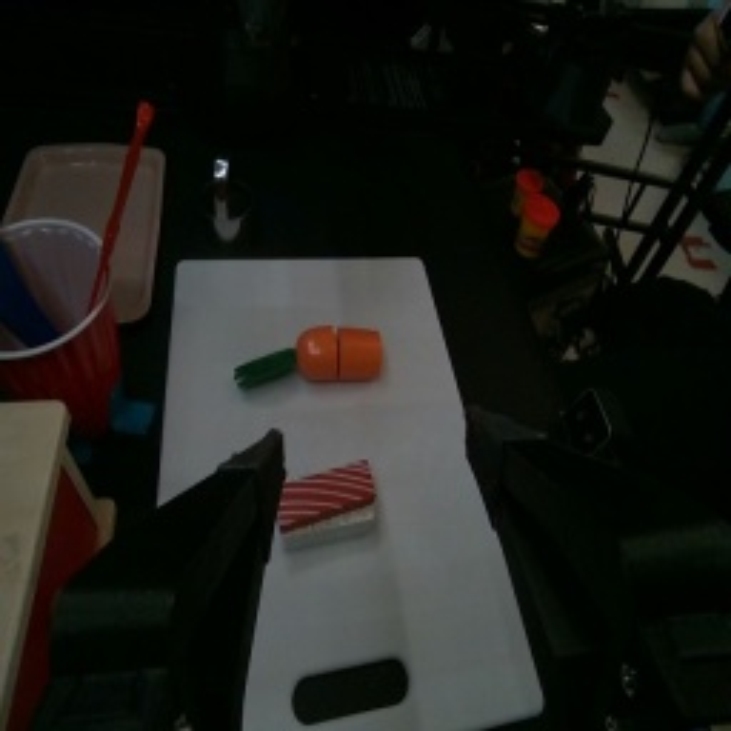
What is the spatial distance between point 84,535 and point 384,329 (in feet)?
0.89

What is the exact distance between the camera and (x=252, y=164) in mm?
520

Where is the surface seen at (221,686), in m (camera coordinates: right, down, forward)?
(-0.032, 0.053, 0.099)

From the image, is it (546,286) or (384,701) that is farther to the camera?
(546,286)

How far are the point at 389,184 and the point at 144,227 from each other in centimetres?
27.6

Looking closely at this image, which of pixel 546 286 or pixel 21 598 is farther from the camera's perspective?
pixel 546 286

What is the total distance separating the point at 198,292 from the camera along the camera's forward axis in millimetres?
422

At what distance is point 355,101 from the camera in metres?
0.61

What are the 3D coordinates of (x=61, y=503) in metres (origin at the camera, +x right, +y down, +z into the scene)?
(-0.171, 0.057, 0.248)

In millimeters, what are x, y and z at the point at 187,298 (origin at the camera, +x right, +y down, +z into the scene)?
(-168, -50, 418)

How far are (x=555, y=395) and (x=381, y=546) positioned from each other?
0.21 m

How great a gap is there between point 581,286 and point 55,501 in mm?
836

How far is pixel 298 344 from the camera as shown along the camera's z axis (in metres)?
0.38

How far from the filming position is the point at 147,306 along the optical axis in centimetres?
40.1

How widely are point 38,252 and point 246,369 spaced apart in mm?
158

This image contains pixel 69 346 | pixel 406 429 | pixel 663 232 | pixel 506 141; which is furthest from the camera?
pixel 663 232

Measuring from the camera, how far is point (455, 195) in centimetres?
55.1

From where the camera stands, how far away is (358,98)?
619 millimetres

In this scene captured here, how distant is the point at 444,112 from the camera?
624 mm

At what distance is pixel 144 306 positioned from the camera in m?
0.40

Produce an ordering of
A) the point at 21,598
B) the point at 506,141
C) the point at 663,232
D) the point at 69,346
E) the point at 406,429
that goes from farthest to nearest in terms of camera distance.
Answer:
the point at 663,232 > the point at 506,141 > the point at 406,429 > the point at 69,346 > the point at 21,598

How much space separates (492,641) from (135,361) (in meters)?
0.33
